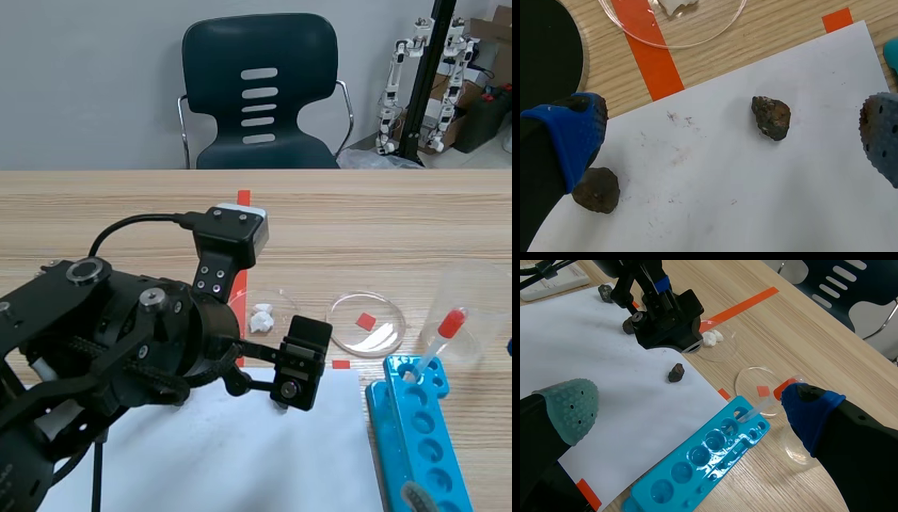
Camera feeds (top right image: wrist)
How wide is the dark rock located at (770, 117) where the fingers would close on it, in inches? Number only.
0.8
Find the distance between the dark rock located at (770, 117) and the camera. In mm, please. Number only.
173
